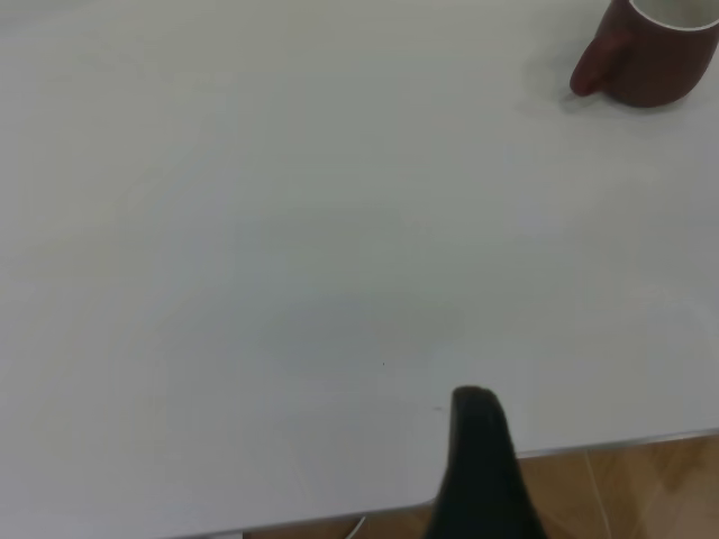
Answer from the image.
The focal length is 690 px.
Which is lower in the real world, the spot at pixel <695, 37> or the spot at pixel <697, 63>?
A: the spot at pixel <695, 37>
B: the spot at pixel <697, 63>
B: the spot at pixel <697, 63>
